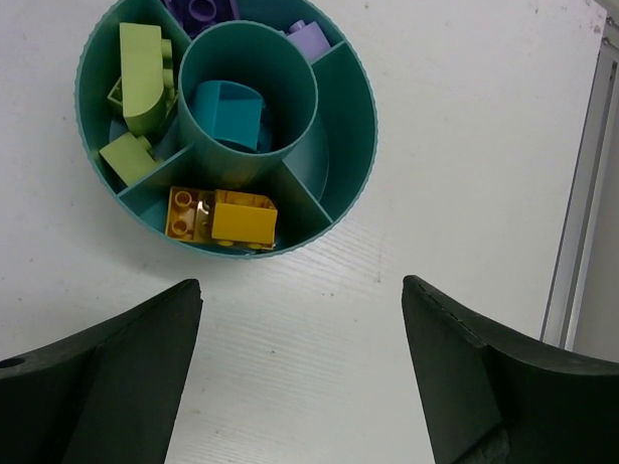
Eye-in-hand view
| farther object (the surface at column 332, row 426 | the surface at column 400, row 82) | The surface at column 400, row 82 |
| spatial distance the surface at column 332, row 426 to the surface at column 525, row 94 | 36cm |
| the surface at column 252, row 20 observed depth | 24cm |
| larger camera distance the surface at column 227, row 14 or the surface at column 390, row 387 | The surface at column 390, row 387 |
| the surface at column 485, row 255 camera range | 35cm |
